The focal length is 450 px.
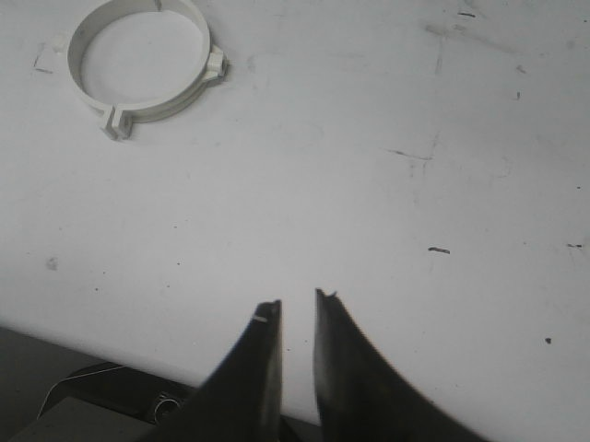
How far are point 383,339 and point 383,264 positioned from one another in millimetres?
53

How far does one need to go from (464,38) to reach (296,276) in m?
0.250

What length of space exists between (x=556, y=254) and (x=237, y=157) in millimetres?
250

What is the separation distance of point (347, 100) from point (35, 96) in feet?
0.868

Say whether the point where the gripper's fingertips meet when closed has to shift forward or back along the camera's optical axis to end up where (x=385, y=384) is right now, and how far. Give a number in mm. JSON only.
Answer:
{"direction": "back", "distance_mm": 42}

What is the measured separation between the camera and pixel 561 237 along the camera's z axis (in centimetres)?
33.6

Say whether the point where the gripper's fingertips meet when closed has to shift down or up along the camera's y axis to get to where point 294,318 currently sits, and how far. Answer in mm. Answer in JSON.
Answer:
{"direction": "down", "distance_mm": 45}

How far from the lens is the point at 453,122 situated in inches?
14.45

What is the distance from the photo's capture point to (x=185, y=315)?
1.075 ft

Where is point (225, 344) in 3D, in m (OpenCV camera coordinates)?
(-0.047, 0.095, 0.320)

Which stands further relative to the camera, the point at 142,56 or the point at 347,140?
the point at 142,56

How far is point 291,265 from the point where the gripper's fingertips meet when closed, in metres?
0.221

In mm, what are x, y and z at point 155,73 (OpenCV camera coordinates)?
(-118, -118, 393)

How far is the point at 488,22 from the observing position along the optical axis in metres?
0.395

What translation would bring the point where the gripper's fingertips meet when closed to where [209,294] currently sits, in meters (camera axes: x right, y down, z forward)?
(-0.063, 0.029, 0.216)

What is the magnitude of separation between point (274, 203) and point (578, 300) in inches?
8.96

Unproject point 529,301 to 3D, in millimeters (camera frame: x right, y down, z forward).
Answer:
(167, 64, 323)

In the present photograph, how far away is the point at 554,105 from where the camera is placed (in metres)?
0.369

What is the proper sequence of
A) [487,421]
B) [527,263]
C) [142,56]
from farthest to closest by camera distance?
1. [142,56]
2. [527,263]
3. [487,421]

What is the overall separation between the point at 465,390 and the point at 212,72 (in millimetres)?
307

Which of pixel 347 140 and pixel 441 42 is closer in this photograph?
pixel 347 140

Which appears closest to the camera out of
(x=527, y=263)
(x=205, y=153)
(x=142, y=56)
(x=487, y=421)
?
(x=487, y=421)

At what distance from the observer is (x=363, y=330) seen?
0.321 meters

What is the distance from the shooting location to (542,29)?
39.1 centimetres

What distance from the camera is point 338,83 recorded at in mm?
384

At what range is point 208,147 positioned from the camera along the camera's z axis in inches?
14.57

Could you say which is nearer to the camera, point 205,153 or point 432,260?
point 432,260
